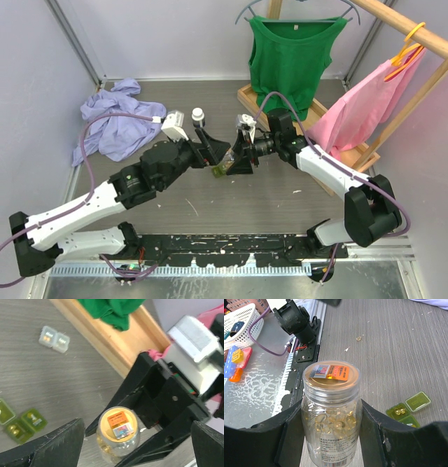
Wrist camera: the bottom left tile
**Question:** which one closer to gripper, the olive green container seen at <15, 421> or the bottle seen at <118, 431>?
**Answer:** Go with the bottle.

